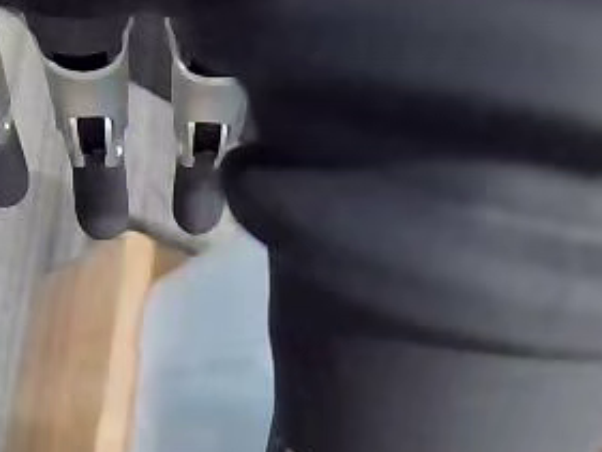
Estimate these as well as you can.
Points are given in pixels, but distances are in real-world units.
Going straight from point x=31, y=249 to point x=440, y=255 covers 636 mm.
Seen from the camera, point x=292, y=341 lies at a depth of 78 mm.
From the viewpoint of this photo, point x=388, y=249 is 64 mm away.
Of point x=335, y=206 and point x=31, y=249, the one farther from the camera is point x=31, y=249.
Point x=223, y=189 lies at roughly 82 mm from the camera.
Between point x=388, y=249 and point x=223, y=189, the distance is 27 mm.
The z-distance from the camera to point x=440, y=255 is 63 mm.
